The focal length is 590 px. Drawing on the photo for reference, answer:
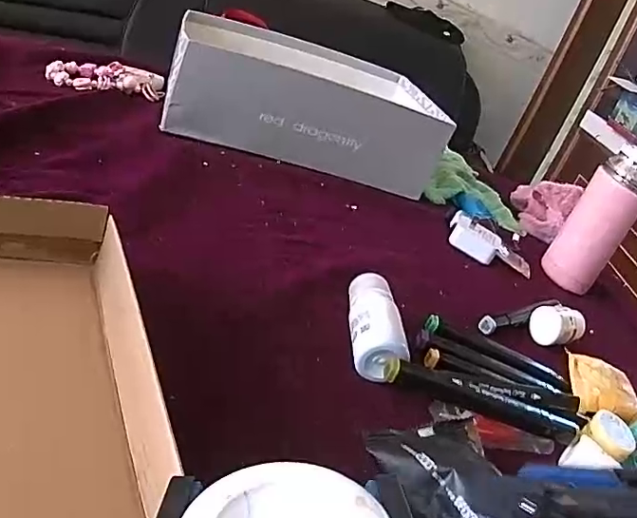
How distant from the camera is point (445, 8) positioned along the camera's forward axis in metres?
1.77

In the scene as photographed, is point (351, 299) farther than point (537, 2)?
No

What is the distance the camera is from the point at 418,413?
343 mm

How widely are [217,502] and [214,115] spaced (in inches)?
19.34

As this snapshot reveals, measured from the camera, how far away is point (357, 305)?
369 millimetres

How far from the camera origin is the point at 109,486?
215 millimetres

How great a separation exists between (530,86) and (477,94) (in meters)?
0.35

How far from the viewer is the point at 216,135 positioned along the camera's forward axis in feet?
1.79

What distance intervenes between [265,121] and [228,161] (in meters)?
0.06

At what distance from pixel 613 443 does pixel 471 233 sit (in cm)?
27.0

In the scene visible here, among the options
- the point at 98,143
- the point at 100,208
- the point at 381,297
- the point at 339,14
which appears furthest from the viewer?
the point at 339,14

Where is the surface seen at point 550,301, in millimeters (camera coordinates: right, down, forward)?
(229, 36, 543)

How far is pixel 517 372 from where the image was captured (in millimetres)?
398

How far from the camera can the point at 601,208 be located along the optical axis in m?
0.58

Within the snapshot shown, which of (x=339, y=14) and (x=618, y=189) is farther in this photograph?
(x=339, y=14)

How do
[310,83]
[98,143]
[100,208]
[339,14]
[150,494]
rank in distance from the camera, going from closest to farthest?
[150,494], [100,208], [98,143], [310,83], [339,14]

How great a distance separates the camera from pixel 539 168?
1822mm

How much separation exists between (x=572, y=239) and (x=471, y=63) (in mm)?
1446

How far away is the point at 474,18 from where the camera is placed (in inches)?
70.82

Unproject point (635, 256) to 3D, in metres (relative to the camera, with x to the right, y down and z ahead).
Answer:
(0.742, -0.030, 1.226)

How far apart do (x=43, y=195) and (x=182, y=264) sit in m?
0.12

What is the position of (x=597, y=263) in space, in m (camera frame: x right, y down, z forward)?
(0.314, -0.004, 0.605)

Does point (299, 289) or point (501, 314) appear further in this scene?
point (501, 314)
